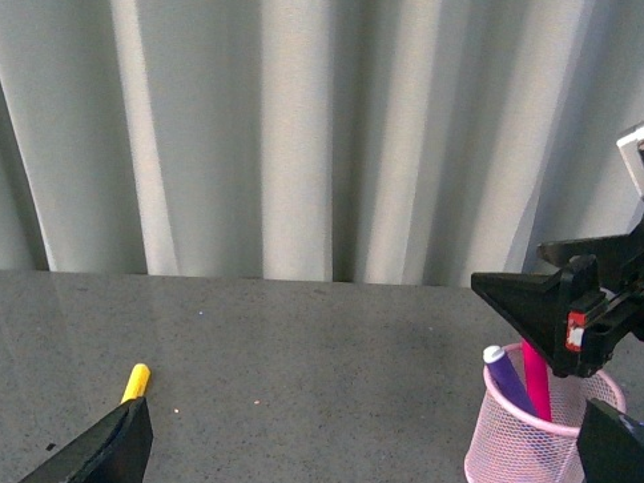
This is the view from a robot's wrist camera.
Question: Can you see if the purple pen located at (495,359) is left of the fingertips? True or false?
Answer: False

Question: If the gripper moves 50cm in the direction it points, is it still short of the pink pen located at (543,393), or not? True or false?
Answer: False

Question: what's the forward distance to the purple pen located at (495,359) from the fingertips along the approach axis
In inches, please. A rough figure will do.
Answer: Approx. 8in

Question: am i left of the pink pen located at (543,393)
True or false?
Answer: True

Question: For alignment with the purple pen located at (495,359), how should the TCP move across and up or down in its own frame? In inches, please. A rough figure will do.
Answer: 5in to the right, 5in down

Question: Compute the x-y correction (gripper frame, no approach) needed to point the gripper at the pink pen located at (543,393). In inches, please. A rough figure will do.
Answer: 6in to the right, 6in down

